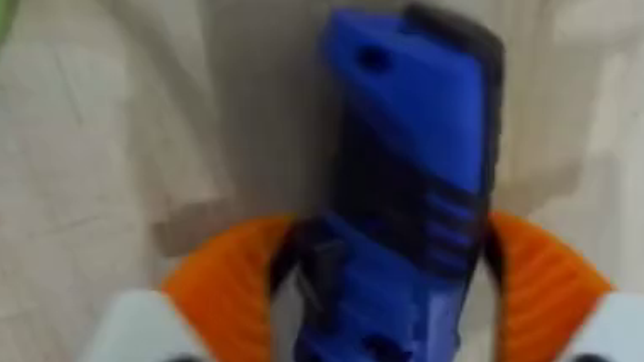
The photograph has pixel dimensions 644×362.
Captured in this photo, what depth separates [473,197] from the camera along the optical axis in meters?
0.17

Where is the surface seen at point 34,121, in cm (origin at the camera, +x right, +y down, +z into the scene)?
(-8.1, -1.7, 18.5)

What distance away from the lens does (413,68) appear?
16.1 centimetres

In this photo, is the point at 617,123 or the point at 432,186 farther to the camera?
the point at 617,123

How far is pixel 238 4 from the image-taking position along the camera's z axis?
0.564ft

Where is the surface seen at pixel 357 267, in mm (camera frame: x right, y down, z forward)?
(10, 25, 177)

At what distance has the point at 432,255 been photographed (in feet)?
0.56

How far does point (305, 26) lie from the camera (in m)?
0.18

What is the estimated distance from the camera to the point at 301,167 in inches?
8.01

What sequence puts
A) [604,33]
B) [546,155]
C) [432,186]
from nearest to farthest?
1. [432,186]
2. [604,33]
3. [546,155]

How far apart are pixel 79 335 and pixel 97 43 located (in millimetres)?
117

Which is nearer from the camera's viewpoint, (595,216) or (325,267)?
(325,267)

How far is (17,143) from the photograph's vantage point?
0.19m

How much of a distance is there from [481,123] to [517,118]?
4.7 cm

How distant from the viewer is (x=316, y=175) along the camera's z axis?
0.20 m

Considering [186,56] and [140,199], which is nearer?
[186,56]

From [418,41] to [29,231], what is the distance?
0.14 meters

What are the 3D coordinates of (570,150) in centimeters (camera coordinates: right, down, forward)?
(8.8, -1.1, 21.4)

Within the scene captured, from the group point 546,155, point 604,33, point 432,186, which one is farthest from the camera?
point 546,155

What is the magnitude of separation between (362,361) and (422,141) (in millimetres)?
68

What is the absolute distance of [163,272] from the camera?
0.734ft

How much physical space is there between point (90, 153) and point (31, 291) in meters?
0.06

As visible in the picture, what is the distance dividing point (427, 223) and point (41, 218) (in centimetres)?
12.3
